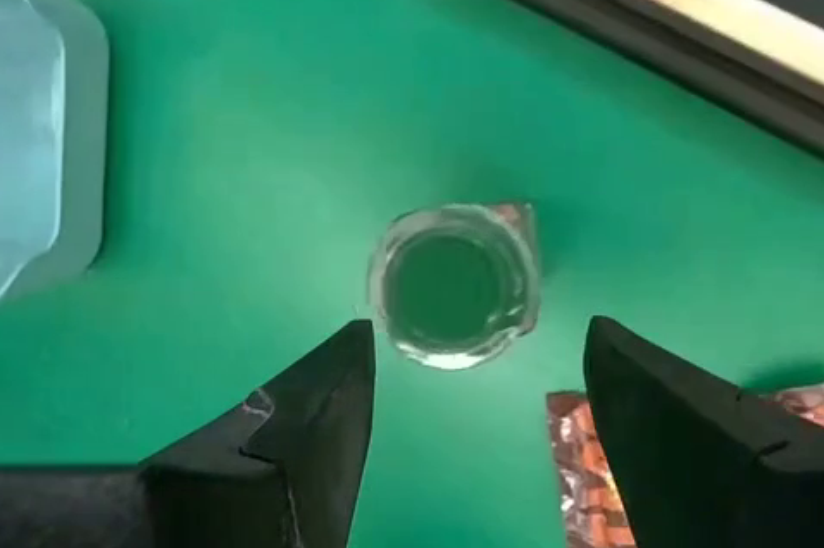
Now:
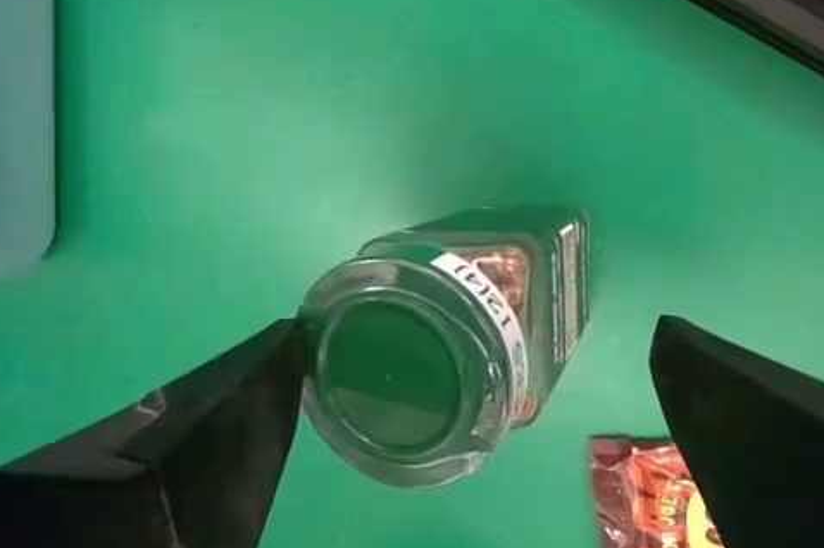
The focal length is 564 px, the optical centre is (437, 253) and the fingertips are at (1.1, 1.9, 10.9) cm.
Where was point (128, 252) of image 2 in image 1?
[161, 264]
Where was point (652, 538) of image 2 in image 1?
[599, 477]
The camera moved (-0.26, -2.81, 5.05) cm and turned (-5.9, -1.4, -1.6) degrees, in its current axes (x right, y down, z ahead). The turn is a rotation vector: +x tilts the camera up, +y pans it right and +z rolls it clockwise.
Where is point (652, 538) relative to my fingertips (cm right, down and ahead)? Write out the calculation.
In image 1: (599, 477)
Lens distortion: small
Corrected for the turn = (599, 477) rotated by (5.9, 1.4, 1.6) degrees = (603, 418)
Disparity in y = 418 - 538 = -120 px
Pixels from centre = 418 - 253 = 165 px
Depth = (focal length × move down - pixels from centre × move ahead) / disparity = (564 × (-2.81) - 165 × 5.05) / (-120) = (-1584.84 - 833.25) / (-120) = -2418.09 / (-120) = 20.2 cm
Right of the camera = (x - centre x) × depth / focal length = (652 - 437) × 20.2 / 564 = 7.7 cm
Down from the camera = (y - centre y) × depth / focal length = (538 - 253) × 20.2 / 564 = 10.2 cm
Offset = (right, down, depth) - fingertips = (7.7, 10.2, 20.2) - (1.1, 1.9, 10.9) = (6.6, 8.3, 9.3) cm
Would the fingertips close on that exact spot? no
